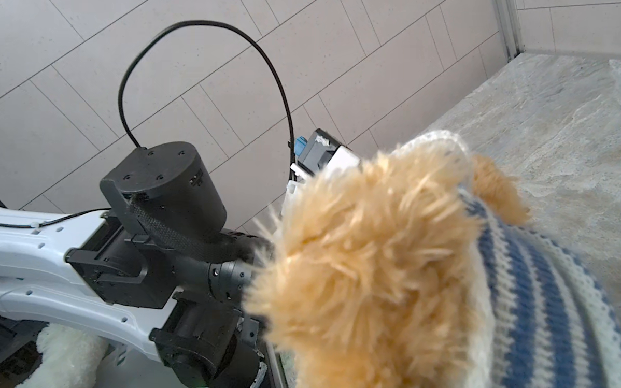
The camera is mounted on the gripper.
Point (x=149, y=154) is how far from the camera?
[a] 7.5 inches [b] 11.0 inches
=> b
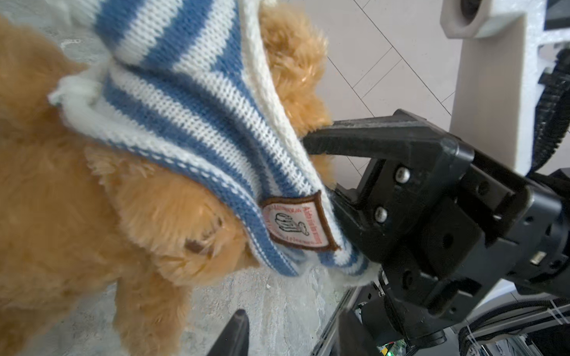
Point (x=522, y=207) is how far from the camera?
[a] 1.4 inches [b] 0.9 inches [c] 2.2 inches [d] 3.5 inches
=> d
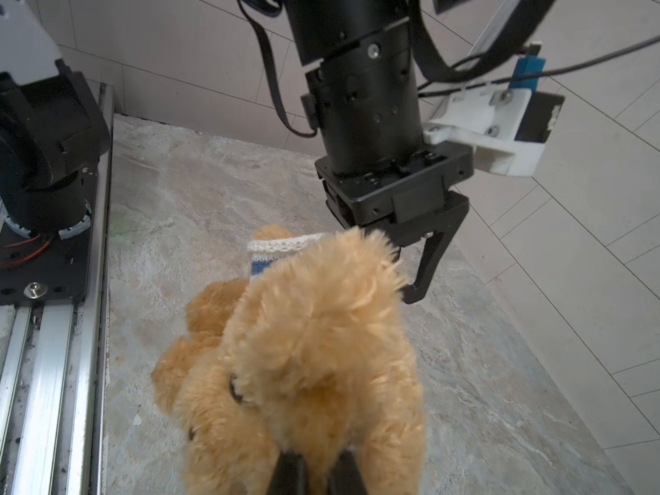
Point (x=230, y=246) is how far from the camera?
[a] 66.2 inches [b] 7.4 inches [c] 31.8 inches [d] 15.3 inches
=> d
